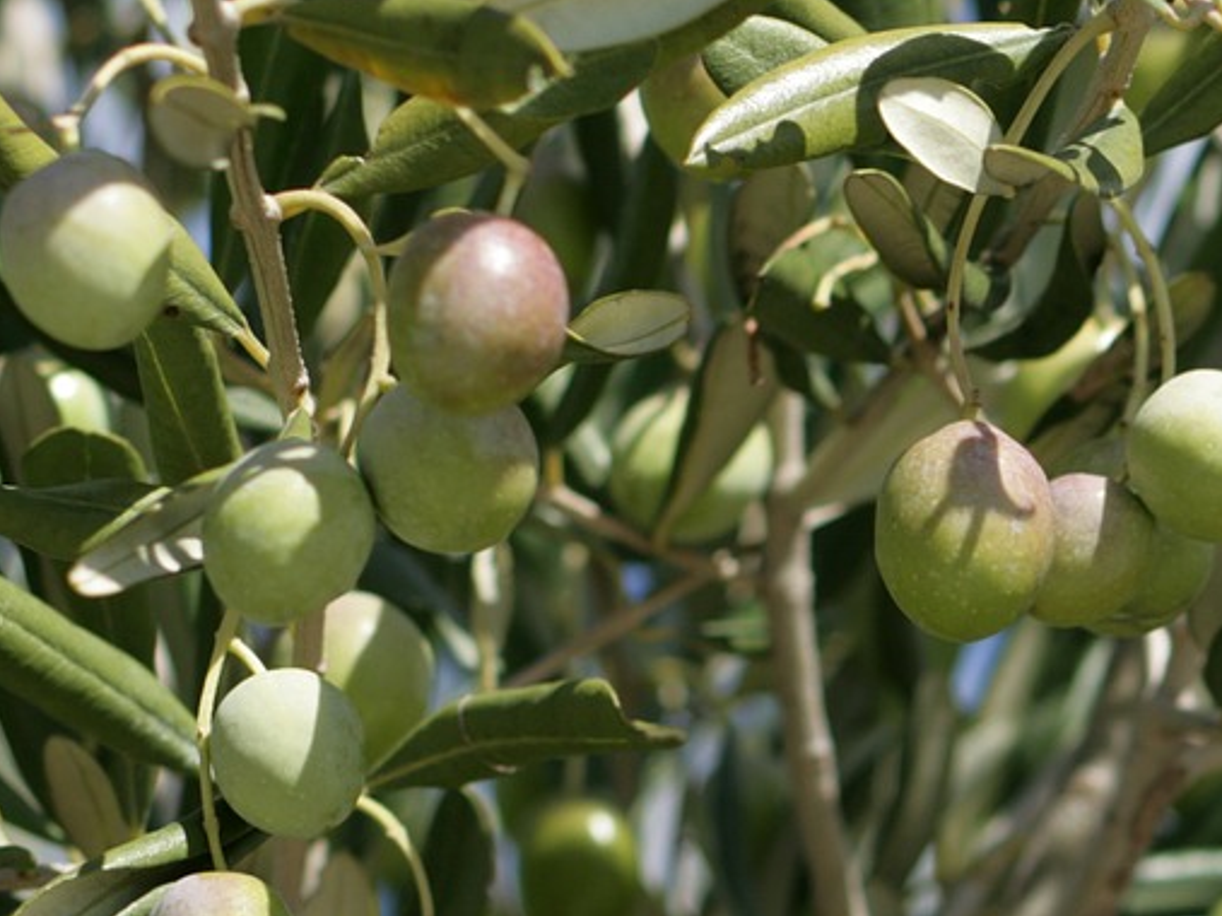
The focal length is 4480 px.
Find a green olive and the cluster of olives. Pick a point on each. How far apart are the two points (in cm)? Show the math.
Green olive: pixel (962, 531), depth ≈ 40.5 cm
Cluster of olives: pixel (1088, 521), depth ≈ 41.7 cm
Gap in the image plane ≈ 1.2 cm
Depth gap = 41.7 - 40.5 = 1.2 cm
Total distance = √(gap in the image plane² + depth gap²) = √(1.2² + 1.2²) = 1.7 cm
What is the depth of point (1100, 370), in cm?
46.9
